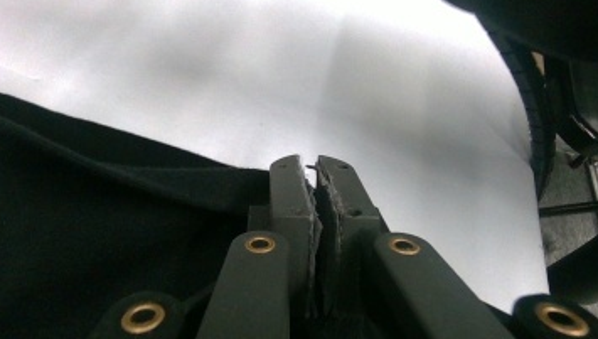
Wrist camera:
sensor-to-surface at x=467, y=235 distance: 17.8 cm
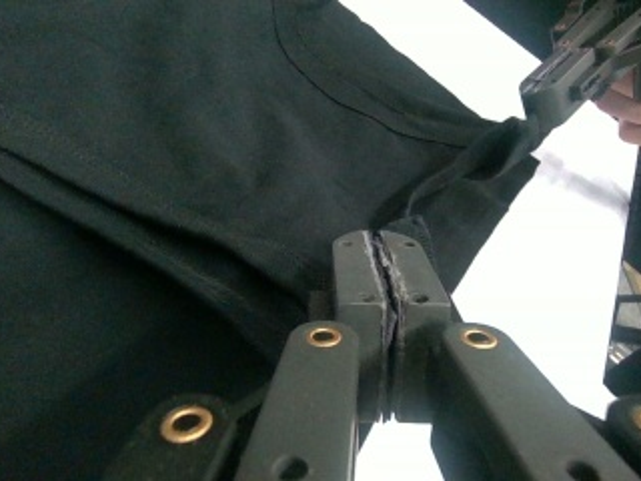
sensor-to-surface at x=209, y=71 distance: 23.7 cm
